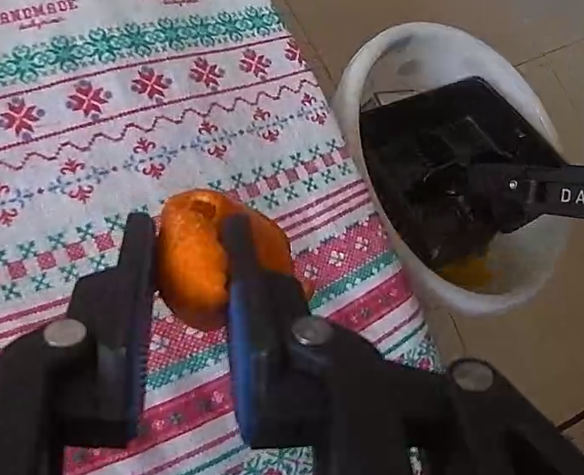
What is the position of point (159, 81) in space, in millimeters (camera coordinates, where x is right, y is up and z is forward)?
(-55, 65, 209)

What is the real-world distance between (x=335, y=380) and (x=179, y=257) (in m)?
0.05

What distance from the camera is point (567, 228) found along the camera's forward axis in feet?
1.06

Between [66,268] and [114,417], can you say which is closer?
[114,417]

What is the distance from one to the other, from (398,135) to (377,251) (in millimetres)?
114

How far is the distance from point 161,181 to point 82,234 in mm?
37

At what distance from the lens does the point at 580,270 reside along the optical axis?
83.5cm

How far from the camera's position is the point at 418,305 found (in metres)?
0.25

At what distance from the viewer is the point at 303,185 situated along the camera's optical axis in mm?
233

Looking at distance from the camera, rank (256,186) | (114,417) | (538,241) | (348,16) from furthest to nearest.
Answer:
(348,16) > (538,241) > (256,186) > (114,417)

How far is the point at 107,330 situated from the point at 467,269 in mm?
271

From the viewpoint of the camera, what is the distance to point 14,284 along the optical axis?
163 millimetres

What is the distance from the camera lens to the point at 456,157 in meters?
0.31

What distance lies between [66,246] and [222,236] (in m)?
0.09

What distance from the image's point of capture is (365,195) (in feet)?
0.81

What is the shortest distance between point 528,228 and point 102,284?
32.9cm

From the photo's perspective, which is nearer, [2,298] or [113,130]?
[2,298]

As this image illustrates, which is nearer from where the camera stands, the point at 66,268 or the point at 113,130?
the point at 66,268

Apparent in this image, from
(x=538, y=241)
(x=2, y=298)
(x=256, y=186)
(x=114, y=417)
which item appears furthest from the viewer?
(x=538, y=241)

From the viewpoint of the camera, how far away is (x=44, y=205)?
0.574 ft

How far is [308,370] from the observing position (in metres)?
0.08

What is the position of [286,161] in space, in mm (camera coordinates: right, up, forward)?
(-2, 33, 232)

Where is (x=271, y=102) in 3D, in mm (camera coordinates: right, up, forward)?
(-9, 62, 238)
